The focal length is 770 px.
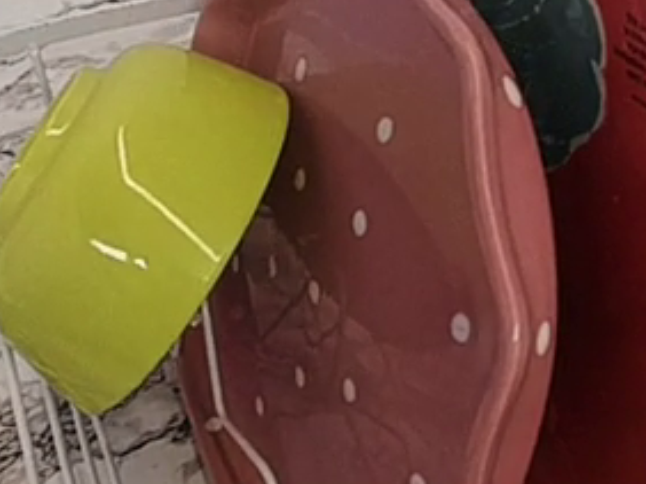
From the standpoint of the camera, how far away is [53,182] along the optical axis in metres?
0.184

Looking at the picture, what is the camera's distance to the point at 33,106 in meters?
0.384

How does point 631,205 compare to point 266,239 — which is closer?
point 631,205

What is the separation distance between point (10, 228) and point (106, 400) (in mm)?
51

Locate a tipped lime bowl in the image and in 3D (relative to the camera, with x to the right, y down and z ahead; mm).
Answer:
(124, 221), at (-47, -6, 181)

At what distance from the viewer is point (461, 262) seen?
0.147 metres

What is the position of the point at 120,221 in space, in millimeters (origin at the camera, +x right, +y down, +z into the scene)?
(-48, -6, 181)

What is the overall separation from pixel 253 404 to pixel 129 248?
0.078 m

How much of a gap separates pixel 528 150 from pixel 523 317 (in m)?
0.031

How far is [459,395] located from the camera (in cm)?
15.8

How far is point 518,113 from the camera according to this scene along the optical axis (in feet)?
0.447

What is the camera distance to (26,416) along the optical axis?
29.3cm

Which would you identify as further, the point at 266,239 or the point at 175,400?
the point at 175,400

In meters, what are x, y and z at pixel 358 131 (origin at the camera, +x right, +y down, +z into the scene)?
(0.008, -0.027, 0.191)

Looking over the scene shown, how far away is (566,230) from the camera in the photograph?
0.171 m

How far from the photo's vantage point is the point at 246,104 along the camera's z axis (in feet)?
0.661

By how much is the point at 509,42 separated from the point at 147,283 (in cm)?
10.2

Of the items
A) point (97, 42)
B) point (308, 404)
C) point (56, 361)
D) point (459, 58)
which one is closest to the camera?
point (459, 58)
